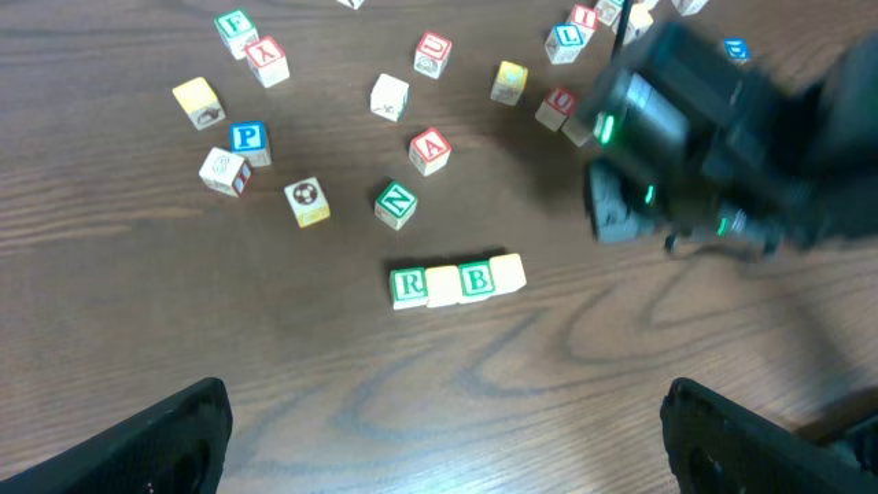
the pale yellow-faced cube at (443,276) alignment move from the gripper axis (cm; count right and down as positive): (0.1, 12.5)
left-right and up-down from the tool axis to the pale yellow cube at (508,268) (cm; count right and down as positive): (6.0, 12.6)
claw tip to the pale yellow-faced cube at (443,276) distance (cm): 30.0
